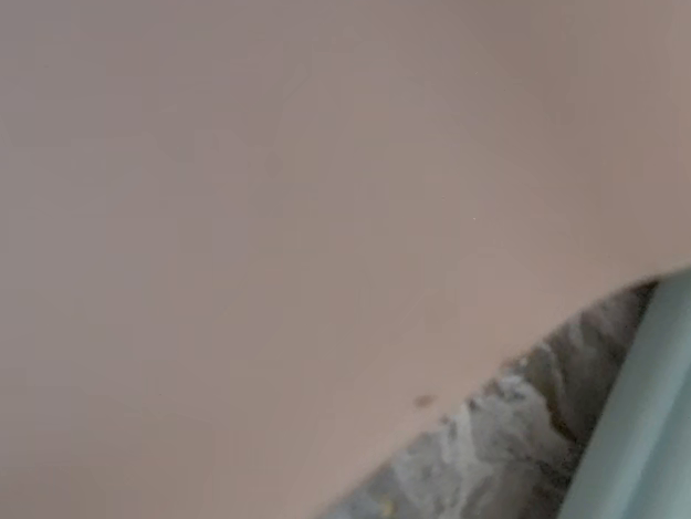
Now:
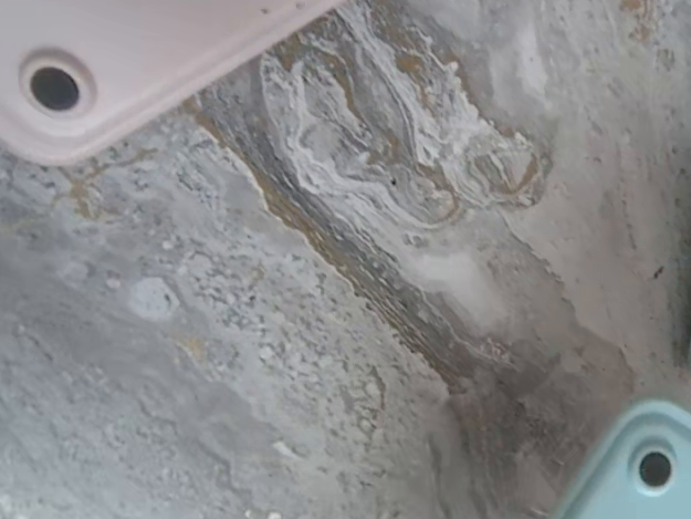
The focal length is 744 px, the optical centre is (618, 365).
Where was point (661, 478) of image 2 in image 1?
moved
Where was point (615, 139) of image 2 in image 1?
out of view
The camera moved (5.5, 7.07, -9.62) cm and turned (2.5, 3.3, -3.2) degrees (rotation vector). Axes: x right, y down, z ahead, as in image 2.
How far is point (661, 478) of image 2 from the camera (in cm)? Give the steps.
In image 1: it moved, so can't triangulate
Estimated depth ≈ 16.0 cm
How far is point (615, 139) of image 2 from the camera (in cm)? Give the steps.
In image 1: out of view, so can't triangulate
Estimated depth ≈ 23.4 cm
